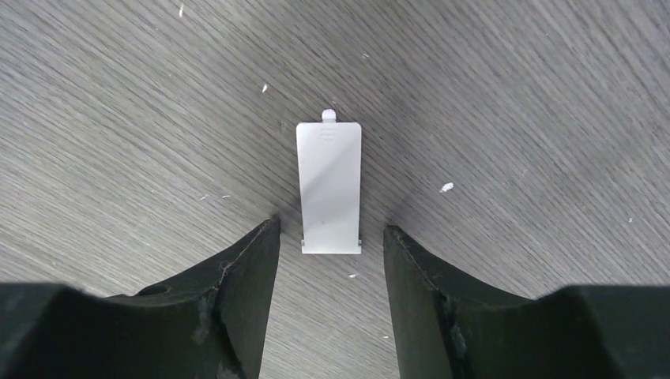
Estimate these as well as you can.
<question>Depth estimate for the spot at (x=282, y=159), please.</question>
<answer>135 millimetres.</answer>
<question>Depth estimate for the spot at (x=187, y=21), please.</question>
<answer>111 millimetres.</answer>
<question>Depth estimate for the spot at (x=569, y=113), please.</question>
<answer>123 millimetres.</answer>
